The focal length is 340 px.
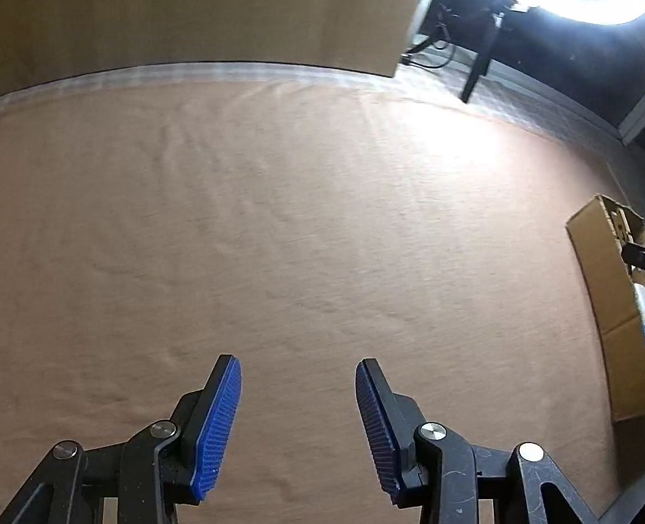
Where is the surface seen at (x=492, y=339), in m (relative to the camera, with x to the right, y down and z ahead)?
(0.139, 0.061, 0.247)

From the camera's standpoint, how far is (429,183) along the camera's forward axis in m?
0.314

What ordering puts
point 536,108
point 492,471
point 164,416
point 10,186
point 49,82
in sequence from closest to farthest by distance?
point 492,471
point 164,416
point 10,186
point 49,82
point 536,108

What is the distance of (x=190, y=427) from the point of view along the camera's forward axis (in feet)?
0.246

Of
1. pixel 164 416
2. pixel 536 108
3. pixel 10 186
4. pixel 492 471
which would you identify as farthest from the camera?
pixel 536 108

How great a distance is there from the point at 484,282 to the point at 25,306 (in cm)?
36.4

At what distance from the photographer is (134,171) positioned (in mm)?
245

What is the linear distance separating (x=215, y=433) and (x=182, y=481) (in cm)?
2.1

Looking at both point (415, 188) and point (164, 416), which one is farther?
point (415, 188)

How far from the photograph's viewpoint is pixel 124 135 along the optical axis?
10.26 inches

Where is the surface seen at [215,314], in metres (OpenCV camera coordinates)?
(-0.067, 0.034, 0.207)

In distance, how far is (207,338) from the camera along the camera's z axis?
19.9cm

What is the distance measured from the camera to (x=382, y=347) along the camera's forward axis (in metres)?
0.224

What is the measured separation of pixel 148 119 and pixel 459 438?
33.7cm

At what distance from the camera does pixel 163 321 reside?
0.197 m

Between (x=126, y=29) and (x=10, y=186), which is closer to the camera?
(x=10, y=186)

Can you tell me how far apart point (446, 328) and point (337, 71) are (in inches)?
12.97

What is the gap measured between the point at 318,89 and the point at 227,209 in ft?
0.650

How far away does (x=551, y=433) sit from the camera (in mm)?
218

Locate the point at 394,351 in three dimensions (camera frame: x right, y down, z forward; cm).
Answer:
(5.0, 6.0, 22.4)

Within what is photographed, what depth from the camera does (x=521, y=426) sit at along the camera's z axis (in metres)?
0.216

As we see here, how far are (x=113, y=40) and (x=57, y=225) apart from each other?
0.216 m

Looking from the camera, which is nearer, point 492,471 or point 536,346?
point 492,471
